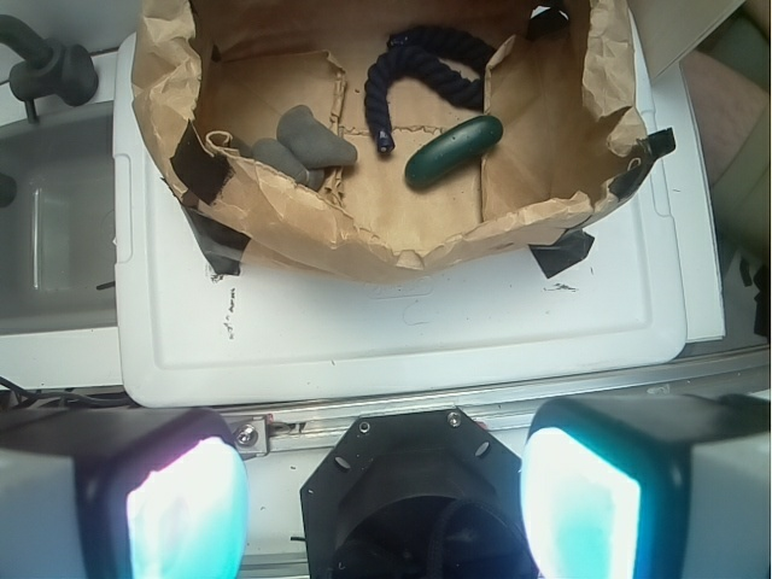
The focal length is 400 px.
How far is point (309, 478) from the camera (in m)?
0.265
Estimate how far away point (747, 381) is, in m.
0.272
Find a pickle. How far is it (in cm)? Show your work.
Position in the image: (455, 150)
Edges: (404, 180), (499, 121)
Apparent size = sqrt((499 - 404)**2 + (180 - 121)**2) = 112 px
Actual size ~ 7.4 cm
Distance from the camera = focal length * actual size / apparent size = 400 * 7.4 / 112 = 26.4 cm
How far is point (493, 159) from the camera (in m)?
0.280
